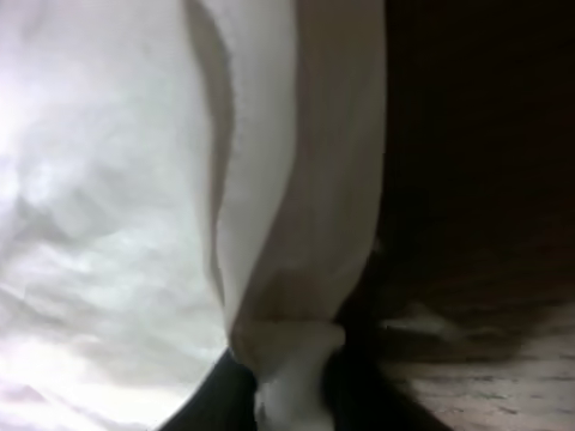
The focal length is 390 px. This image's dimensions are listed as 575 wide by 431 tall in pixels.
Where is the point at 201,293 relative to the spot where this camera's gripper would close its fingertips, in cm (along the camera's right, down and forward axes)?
(-2.3, -1.3, 1.1)

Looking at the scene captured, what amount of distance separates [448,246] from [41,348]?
0.17m

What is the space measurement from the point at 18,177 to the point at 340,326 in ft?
0.36

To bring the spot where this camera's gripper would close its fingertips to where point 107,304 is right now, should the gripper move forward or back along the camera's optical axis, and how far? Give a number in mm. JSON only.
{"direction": "forward", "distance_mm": 32}

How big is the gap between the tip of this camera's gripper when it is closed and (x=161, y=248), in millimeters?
45

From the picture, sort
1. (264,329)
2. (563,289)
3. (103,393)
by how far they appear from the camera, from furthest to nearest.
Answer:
(103,393), (264,329), (563,289)

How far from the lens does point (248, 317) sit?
0.09 meters

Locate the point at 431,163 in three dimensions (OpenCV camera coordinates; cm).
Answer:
(2.6, -0.9, 6.9)

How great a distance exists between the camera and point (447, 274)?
75mm

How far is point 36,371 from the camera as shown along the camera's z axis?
170 mm

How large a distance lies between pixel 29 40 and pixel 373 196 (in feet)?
0.31

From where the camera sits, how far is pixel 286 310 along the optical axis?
90 mm

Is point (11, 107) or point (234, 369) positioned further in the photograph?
point (11, 107)

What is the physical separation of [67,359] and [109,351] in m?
0.03

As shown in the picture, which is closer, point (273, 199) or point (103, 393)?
point (273, 199)

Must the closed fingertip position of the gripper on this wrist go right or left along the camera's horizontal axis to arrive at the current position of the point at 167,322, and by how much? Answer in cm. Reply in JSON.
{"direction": "left", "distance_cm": 3.6}

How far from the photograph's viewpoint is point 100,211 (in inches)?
4.42

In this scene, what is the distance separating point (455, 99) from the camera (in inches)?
2.48

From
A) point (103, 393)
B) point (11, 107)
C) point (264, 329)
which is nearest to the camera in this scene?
point (264, 329)

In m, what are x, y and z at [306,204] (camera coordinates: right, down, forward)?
(0.004, -0.002, 0.080)

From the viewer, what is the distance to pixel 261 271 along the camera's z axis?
0.290 feet

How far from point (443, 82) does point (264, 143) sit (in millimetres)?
35

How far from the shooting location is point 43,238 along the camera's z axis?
129mm

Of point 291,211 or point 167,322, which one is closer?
point 291,211

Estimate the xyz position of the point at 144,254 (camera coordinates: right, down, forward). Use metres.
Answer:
(-0.041, 0.011, 0.111)

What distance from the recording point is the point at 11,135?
0.12 metres

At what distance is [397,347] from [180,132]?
0.07 m
